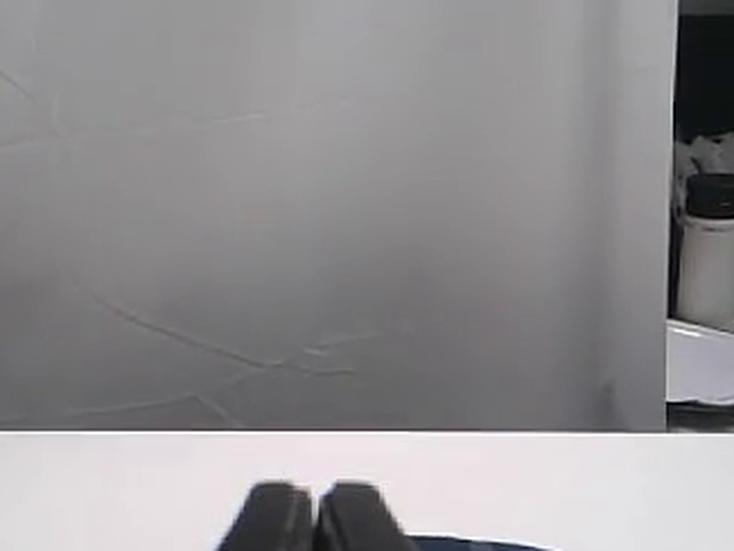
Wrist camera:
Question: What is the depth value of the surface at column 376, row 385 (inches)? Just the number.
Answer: 38.0

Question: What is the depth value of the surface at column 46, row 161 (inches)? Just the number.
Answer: 35.7

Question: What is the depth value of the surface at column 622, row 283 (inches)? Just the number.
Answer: 36.4

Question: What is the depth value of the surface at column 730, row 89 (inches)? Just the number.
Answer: 129.3

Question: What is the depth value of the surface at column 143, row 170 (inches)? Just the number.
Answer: 35.8

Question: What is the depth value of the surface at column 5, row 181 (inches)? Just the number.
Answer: 35.9

